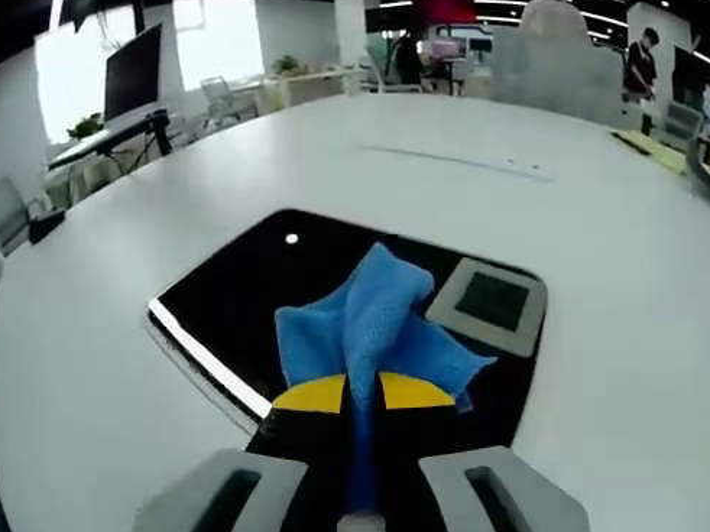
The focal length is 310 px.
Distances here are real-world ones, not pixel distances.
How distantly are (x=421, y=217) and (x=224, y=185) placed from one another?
257 millimetres

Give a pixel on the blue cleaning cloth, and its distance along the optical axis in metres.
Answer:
(368, 325), 0.123 metres

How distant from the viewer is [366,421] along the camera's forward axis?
9.5 centimetres

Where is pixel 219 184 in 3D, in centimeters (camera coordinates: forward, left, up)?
(36.5, 18.0, 10.6)

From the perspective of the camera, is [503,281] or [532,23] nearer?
[503,281]

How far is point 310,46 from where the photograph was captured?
16.121 feet

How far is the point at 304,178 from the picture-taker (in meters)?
0.344

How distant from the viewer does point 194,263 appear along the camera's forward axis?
0.227 m

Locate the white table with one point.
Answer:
(618,278)

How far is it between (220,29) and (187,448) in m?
5.611

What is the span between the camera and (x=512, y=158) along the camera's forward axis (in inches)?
14.04

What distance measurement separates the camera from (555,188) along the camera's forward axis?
0.281m

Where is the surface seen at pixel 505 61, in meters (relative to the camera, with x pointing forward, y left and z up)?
(0.719, -0.485, 0.636)

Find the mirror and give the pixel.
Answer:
[300,285]

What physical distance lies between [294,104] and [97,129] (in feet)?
7.692

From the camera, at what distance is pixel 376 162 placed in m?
0.367

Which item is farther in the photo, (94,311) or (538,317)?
(94,311)

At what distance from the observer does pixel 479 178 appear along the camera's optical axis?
0.308 m

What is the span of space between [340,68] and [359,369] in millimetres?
4314

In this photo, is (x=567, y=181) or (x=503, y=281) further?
(x=567, y=181)
